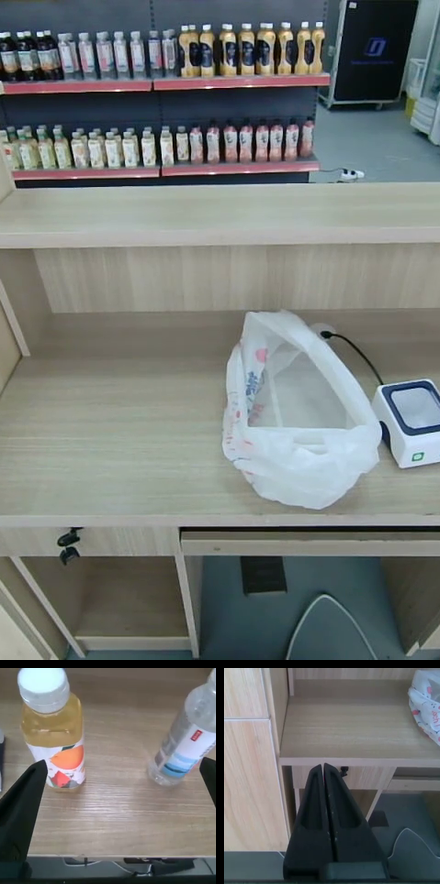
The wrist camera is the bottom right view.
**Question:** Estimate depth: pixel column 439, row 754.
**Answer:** 52.9 cm

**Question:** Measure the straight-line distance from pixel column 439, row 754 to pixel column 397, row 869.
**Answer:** 65.9 cm

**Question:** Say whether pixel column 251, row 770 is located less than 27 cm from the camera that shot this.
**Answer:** No

